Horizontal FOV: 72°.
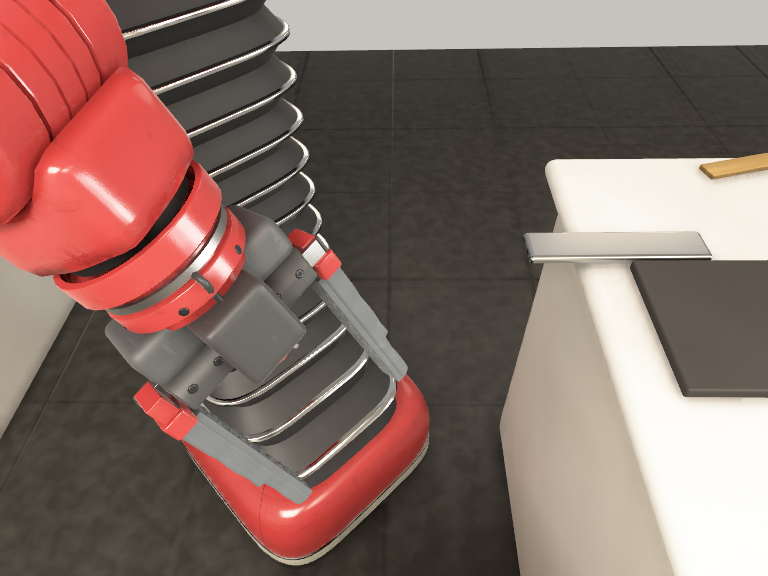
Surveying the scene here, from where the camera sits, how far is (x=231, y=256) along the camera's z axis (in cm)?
20.8

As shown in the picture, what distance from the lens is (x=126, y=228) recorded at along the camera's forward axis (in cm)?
17.0

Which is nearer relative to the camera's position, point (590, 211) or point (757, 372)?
point (757, 372)

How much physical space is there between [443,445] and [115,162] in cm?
123.2

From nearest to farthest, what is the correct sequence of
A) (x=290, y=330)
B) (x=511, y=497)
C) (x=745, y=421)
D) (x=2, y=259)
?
(x=290, y=330) < (x=745, y=421) < (x=511, y=497) < (x=2, y=259)

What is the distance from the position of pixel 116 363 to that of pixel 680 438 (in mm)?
1431

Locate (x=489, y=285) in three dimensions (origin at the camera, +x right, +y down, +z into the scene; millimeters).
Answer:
(330, -8, 1661)

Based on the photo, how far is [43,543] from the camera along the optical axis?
3.821 ft

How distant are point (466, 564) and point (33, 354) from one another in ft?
4.107

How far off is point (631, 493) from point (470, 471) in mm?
739

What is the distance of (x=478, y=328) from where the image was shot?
1546 millimetres

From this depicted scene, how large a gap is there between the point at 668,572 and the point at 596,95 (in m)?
2.404

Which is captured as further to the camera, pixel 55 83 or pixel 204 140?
pixel 204 140

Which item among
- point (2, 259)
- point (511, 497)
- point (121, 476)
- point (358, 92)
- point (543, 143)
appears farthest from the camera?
point (358, 92)

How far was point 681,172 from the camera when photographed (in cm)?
76.9

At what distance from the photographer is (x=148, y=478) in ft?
4.133

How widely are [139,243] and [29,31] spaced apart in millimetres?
68

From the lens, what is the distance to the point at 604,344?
0.576m

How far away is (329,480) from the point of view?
1.007m

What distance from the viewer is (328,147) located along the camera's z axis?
7.257ft

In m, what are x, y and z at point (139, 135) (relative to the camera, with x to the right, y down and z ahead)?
(-0.082, -0.051, 0.178)

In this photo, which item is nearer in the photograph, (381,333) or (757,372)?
(381,333)

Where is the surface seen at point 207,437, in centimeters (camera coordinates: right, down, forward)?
(-8.2, 7.0, 24.8)
